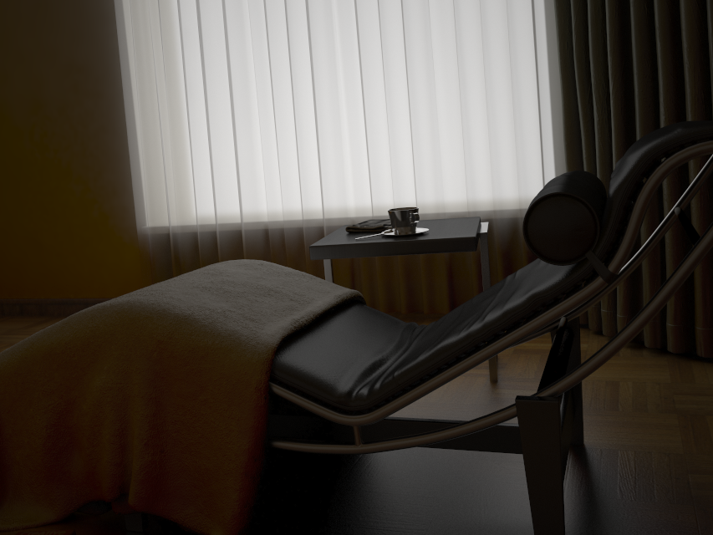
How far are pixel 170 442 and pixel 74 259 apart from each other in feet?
8.97

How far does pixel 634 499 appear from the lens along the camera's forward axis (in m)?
1.65

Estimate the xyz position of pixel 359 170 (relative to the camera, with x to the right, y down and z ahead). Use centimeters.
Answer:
(2, -44, 331)

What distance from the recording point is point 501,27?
9.84 feet

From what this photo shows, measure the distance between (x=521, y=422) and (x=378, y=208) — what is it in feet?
6.68

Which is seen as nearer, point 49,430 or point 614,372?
point 49,430

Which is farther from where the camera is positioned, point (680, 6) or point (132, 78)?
point (132, 78)

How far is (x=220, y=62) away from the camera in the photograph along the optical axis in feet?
11.3

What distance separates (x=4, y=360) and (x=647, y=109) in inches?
82.5

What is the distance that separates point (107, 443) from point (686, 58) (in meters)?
2.03

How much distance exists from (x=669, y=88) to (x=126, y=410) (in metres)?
1.93

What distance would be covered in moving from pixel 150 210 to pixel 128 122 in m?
0.46

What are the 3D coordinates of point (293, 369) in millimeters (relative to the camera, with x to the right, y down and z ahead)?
(-129, 207, 1538)

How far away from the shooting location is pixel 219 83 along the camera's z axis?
347 cm

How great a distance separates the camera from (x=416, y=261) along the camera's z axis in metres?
3.32

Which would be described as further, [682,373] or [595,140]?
[595,140]

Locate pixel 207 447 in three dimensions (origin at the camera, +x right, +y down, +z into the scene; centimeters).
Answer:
(-31, 37, 157)

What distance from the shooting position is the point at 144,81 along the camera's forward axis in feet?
11.8

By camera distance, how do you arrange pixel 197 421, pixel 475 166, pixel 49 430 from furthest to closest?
pixel 475 166 > pixel 49 430 > pixel 197 421

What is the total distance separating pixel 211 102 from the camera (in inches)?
137

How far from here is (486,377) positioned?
8.26 feet

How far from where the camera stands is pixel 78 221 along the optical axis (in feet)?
13.1

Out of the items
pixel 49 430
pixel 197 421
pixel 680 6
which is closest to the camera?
pixel 197 421
